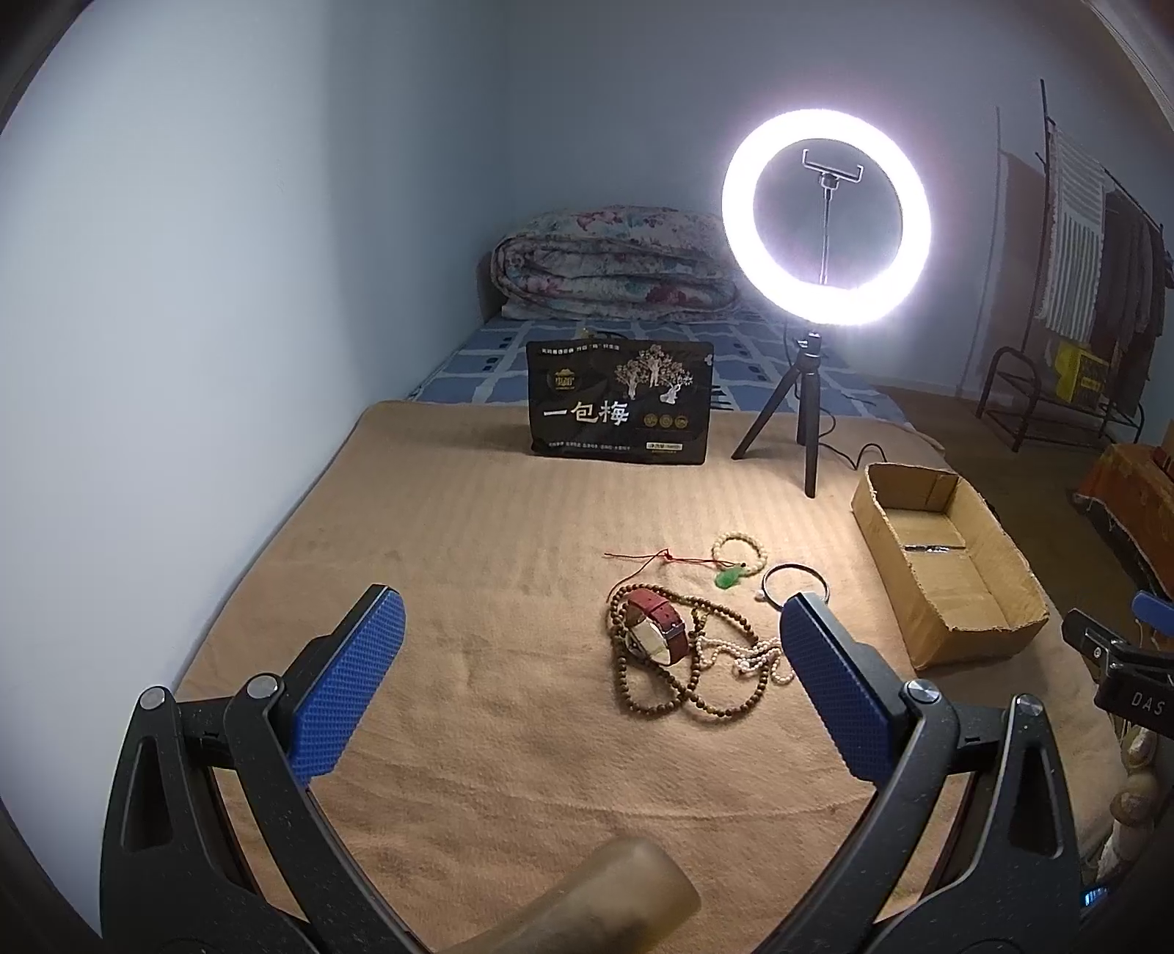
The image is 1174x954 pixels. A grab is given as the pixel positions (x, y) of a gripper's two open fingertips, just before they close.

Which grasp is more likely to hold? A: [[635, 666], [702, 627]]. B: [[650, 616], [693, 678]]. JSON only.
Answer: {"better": "A", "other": "finger_hits_object"}

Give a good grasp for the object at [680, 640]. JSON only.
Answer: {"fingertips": [[618, 647], [690, 613]]}

